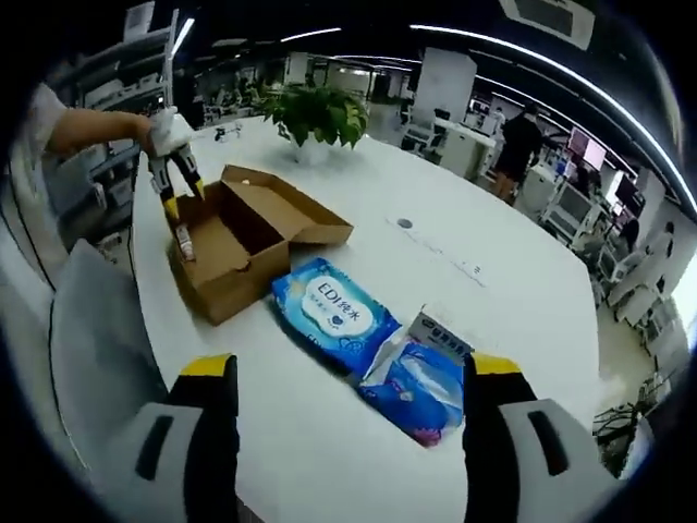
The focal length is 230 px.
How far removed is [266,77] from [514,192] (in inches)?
249.46

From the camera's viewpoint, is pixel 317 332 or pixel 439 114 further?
pixel 439 114

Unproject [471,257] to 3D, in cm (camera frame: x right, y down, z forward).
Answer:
(29.4, 0.0, 50.0)

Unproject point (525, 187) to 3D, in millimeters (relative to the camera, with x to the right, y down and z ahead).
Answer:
(2146, -851, 2094)

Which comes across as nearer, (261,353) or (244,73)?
(261,353)

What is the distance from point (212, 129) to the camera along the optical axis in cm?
125.2

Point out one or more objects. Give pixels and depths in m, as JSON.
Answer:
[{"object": "crumpled blue pack", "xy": [419, 387], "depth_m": 0.221}]

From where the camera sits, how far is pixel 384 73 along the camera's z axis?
14.453ft

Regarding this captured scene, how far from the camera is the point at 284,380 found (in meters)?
0.264

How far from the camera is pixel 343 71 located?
4642 mm

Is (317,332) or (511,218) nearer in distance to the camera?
(317,332)

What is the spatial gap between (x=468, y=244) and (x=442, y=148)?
298.3cm

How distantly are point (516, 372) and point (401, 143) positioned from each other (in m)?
4.133

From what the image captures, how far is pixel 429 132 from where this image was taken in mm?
2754

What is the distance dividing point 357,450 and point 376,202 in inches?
22.66

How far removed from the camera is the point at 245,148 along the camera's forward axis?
88.3 cm

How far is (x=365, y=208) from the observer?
0.592 m

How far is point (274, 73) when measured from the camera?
4481 mm
